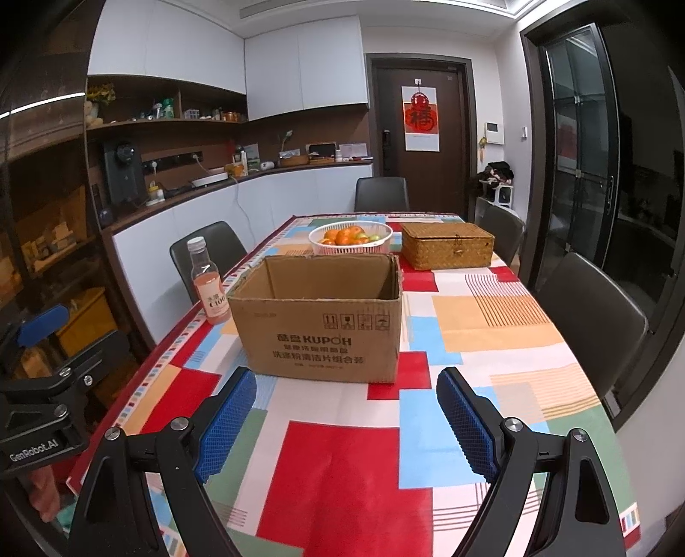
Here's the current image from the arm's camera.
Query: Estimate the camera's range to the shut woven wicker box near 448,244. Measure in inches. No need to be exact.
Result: approximately 26 inches
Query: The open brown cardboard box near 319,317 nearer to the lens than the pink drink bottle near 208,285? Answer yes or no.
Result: yes
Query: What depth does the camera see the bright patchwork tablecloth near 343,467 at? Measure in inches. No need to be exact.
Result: approximately 11 inches
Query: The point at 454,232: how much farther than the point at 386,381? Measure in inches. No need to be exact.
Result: approximately 12 inches
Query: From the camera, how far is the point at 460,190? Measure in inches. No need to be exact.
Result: approximately 93 inches
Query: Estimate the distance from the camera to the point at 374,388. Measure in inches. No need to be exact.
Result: approximately 15 inches
